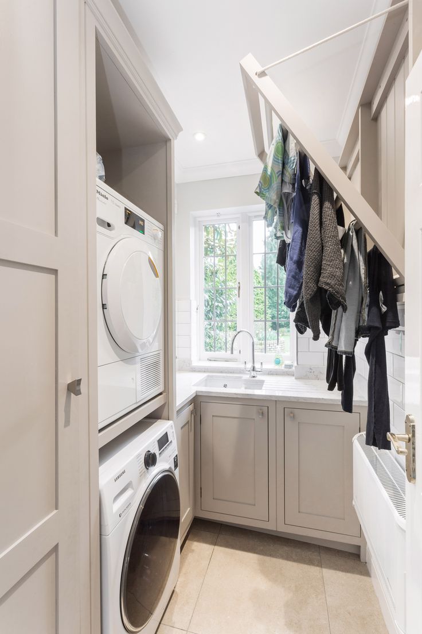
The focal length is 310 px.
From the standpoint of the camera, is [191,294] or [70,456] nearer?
[70,456]

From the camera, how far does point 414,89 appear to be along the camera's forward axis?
74 centimetres

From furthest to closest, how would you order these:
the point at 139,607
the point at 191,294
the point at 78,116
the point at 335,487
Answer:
the point at 191,294, the point at 335,487, the point at 139,607, the point at 78,116

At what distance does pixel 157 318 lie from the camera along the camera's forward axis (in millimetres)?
1357

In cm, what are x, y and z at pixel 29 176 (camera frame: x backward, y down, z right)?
(-70, -31, -41)

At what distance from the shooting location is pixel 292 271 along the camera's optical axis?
1.09 m

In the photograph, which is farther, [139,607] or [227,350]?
[227,350]

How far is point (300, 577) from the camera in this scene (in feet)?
5.41

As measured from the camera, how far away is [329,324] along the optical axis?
121 centimetres

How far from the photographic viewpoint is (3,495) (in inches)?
25.0

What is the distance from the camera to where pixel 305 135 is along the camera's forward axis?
3.44 feet

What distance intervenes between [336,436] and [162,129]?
183 centimetres

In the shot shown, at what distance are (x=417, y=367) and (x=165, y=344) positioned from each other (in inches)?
41.7

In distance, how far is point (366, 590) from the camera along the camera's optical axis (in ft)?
5.13

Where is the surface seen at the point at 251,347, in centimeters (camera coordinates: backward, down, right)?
(-279, 27, 36)

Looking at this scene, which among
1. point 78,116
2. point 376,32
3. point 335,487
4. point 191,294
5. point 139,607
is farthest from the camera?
point 191,294

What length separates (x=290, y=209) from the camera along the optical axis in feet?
4.12

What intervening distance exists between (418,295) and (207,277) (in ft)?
7.95

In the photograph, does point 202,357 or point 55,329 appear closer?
point 55,329

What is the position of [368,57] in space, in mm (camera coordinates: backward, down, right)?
(-1511, -1246, 758)

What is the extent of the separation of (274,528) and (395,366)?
1.25 metres

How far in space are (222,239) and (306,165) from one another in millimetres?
1854

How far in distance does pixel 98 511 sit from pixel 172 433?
0.54 meters
